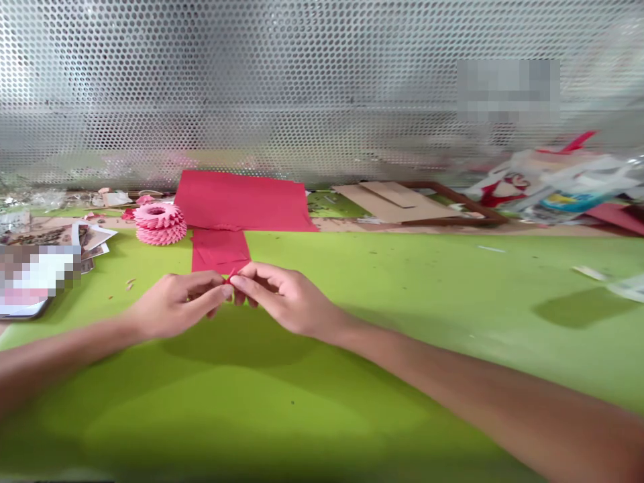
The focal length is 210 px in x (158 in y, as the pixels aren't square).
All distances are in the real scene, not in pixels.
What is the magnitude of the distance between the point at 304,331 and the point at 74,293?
310 millimetres

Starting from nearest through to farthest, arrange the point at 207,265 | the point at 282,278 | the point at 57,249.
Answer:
the point at 282,278
the point at 207,265
the point at 57,249

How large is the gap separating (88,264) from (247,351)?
0.299 metres

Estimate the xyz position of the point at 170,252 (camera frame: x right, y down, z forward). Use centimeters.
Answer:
(-24.7, 2.9, 32.3)

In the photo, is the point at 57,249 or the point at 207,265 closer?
the point at 207,265

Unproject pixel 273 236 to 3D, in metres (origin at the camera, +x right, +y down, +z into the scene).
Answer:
(-0.087, -0.013, 0.457)

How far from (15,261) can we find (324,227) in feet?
2.073

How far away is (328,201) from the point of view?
672 millimetres

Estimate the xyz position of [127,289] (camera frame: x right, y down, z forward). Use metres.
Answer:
(-0.257, 0.099, 0.229)

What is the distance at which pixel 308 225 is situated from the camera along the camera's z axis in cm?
54.0

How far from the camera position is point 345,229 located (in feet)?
1.877

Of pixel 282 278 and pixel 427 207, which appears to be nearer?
pixel 282 278

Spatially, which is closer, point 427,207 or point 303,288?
point 303,288

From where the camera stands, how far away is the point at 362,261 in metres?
0.472

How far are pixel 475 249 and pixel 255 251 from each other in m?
0.430

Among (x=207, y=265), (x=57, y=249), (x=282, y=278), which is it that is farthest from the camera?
(x=57, y=249)

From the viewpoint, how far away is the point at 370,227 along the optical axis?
24.09 inches

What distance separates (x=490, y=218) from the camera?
75.3cm

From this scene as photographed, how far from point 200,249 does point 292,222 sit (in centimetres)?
23.2

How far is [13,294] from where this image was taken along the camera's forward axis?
13.0 cm

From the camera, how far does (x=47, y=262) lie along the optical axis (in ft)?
0.571

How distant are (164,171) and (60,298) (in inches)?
25.71

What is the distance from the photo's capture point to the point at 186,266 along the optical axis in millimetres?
310
